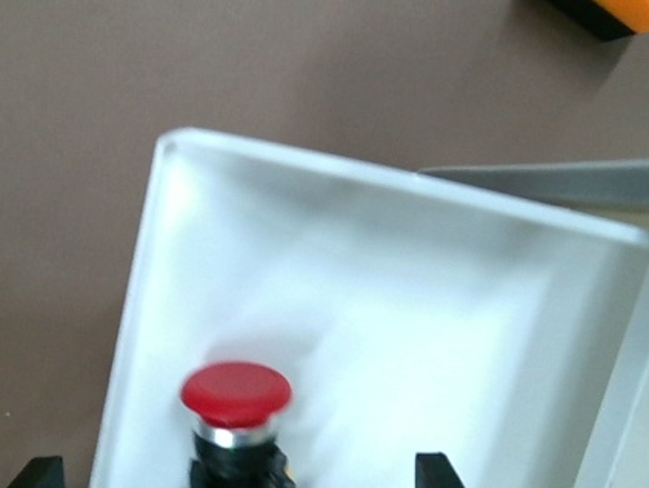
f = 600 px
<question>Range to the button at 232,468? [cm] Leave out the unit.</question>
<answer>21</answer>
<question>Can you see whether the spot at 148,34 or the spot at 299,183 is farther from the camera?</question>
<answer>spot at 148,34</answer>
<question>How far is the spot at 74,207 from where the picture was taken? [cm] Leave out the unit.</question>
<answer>35</answer>
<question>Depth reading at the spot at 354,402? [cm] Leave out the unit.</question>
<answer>24</answer>
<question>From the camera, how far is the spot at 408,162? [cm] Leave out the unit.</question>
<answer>39</answer>
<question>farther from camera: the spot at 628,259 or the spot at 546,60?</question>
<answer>spot at 546,60</answer>
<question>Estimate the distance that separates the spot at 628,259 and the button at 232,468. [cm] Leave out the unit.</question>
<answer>16</answer>
